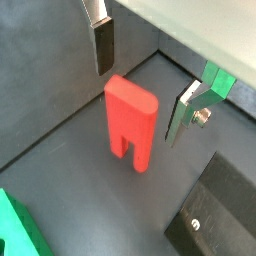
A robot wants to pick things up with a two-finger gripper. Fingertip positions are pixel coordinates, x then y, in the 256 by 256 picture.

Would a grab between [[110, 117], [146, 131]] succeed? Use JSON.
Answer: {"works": false, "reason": "too_narrow"}

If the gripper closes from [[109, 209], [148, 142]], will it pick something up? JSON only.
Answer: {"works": false, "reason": "finger_hits_object"}

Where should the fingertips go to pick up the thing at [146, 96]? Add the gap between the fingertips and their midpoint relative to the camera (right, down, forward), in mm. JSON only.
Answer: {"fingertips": [[98, 108], [161, 139]], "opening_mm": 86, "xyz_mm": [4, -6, 193]}

